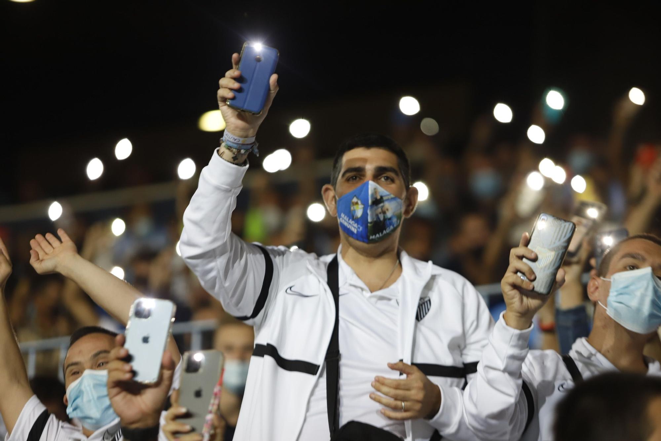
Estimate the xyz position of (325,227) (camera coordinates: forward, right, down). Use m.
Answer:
(9.58, -0.03, 0.05)

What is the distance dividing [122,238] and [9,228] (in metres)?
2.66

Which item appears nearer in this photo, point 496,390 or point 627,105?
point 496,390

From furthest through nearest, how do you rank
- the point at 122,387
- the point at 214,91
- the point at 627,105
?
1. the point at 214,91
2. the point at 627,105
3. the point at 122,387

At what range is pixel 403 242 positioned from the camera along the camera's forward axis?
9109mm

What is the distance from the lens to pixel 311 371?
4.71 meters

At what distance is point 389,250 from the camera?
537cm

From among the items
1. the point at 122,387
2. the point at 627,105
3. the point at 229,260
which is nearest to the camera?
the point at 122,387

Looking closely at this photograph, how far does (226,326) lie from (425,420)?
281 centimetres

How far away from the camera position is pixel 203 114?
14.9 m

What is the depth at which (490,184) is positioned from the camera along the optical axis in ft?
31.1

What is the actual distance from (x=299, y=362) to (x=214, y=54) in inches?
315

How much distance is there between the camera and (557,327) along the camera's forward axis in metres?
6.50

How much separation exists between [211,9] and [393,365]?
6.32m

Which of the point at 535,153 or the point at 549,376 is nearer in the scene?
the point at 549,376

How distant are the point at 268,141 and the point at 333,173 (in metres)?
8.81

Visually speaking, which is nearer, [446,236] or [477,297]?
[477,297]

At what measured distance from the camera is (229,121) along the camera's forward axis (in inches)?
182

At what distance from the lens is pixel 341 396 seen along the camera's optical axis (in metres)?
4.73

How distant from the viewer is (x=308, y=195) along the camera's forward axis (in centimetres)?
1023

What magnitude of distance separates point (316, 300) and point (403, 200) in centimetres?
57

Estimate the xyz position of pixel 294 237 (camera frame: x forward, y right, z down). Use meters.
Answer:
(9.15, -0.23, 0.10)

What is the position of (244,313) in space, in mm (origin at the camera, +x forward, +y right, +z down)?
(4973, -293, 317)
